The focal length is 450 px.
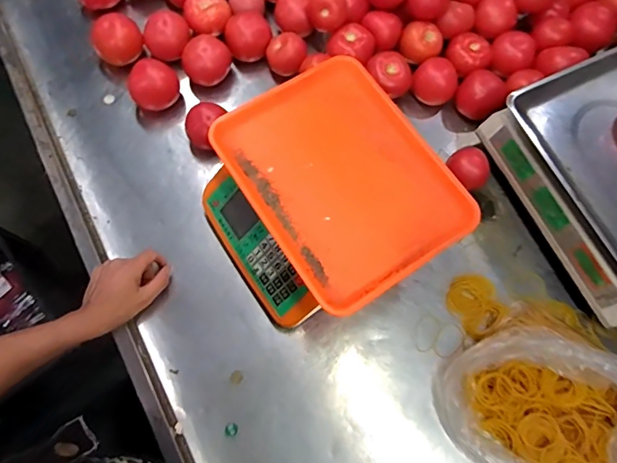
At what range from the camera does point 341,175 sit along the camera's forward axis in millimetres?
583

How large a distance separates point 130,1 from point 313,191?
52.1cm

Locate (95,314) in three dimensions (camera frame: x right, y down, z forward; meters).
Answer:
(-0.257, 0.100, 0.549)

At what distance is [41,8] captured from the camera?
775mm

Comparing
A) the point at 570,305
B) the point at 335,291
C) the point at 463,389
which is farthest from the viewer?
the point at 570,305

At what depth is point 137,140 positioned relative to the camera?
0.708 m

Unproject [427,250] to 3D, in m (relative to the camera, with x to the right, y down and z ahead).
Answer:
(0.143, 0.022, 0.547)

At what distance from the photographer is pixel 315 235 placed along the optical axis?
1.816 feet

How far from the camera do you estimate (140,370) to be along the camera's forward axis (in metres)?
0.584

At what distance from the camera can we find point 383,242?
0.554 m

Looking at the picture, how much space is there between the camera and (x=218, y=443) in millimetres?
576

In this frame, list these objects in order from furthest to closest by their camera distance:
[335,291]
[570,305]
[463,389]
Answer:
1. [570,305]
2. [463,389]
3. [335,291]

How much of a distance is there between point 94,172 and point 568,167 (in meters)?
0.680

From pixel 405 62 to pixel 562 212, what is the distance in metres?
0.324

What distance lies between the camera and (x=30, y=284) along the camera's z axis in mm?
1201

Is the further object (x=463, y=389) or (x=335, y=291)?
(x=463, y=389)

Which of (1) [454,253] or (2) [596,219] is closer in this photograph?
(2) [596,219]

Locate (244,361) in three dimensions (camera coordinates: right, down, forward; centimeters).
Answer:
(-8.7, 17.6, 61.4)

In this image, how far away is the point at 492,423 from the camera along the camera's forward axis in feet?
1.934

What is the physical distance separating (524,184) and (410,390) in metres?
0.335

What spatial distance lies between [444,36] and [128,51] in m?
0.519

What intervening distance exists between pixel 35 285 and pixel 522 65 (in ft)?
4.066
